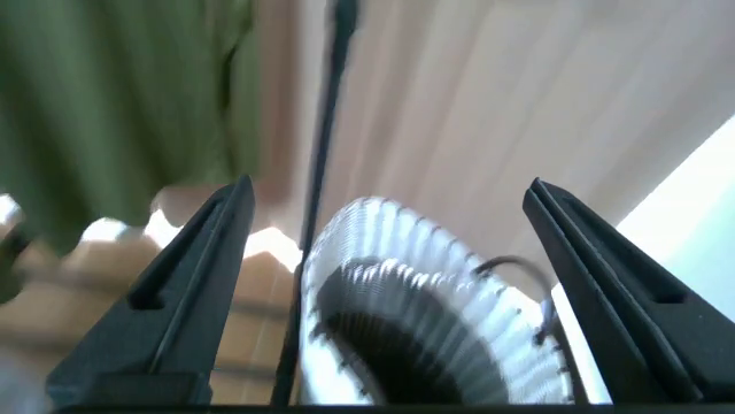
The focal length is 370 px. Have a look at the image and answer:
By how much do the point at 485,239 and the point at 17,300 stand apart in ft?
3.67

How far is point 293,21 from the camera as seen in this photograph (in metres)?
0.60

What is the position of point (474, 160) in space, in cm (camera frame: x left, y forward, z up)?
(-23.7, 82.7, 10.9)

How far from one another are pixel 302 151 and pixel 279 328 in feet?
1.46

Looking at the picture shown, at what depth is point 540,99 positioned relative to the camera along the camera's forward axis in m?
0.72

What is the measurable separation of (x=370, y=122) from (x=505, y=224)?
0.49 metres

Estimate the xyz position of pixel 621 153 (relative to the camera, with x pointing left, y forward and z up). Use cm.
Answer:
(-55.5, 80.9, 12.3)

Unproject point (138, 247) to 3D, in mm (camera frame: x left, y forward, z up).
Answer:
(586, 936, -97)

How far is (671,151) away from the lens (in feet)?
2.52

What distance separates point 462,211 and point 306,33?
1.838ft

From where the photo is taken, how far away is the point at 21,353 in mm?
736

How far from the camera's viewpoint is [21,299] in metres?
0.80

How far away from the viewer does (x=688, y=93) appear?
2.299ft

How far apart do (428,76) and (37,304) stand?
95.9cm

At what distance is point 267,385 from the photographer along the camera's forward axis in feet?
2.71

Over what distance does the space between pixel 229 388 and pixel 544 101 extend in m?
0.89

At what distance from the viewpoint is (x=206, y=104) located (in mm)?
707

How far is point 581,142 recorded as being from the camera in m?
0.80

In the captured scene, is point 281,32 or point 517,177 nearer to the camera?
point 281,32
